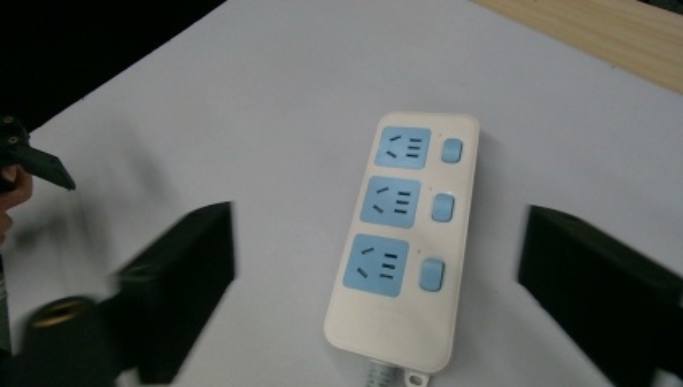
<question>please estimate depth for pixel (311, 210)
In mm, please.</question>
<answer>272 mm</answer>
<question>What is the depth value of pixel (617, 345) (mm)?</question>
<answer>65 mm</answer>
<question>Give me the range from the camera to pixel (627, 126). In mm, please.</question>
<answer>236 mm</answer>
